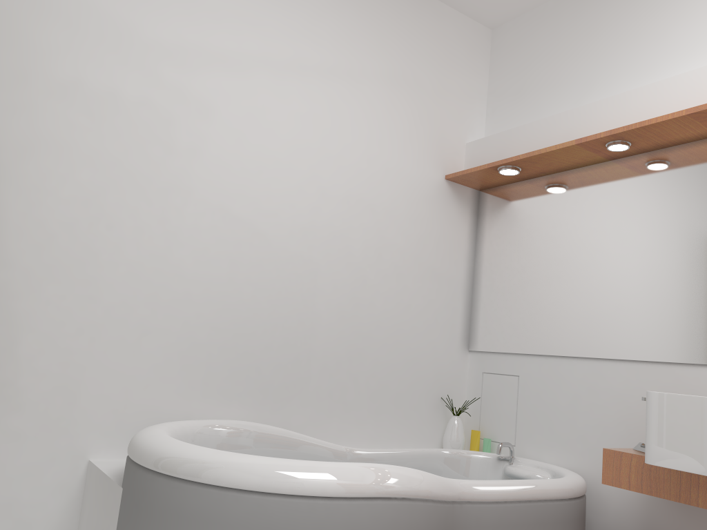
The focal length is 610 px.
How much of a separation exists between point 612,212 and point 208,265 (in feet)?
5.77

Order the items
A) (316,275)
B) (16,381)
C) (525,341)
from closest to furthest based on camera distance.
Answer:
1. (16,381)
2. (316,275)
3. (525,341)

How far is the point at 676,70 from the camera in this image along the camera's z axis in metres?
2.58

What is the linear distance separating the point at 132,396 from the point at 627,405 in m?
1.95

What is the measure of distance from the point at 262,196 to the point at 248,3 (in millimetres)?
843

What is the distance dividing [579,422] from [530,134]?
1.37m

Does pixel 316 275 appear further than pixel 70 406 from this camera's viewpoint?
Yes

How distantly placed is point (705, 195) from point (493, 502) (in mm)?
1435

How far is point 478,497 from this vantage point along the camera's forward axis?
2009 mm

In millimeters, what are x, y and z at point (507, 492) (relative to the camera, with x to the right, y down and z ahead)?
(525, 774, 2083)

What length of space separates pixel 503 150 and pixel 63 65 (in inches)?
80.2

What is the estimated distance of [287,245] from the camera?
268 cm

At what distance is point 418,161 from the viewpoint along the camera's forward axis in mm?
3162

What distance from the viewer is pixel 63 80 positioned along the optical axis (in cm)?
220

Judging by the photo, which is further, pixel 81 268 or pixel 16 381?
pixel 81 268

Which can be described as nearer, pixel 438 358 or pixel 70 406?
pixel 70 406

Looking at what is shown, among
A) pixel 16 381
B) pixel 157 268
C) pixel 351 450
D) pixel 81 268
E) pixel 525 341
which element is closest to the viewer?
pixel 16 381

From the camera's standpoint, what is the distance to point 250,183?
260 cm

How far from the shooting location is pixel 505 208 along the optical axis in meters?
3.22

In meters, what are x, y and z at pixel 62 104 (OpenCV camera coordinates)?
(-1.04, -0.58, 2.20)

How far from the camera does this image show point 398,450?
8.70 ft

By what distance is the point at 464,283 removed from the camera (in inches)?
129

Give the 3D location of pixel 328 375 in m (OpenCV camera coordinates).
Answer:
(-0.11, 0.50, 2.76)
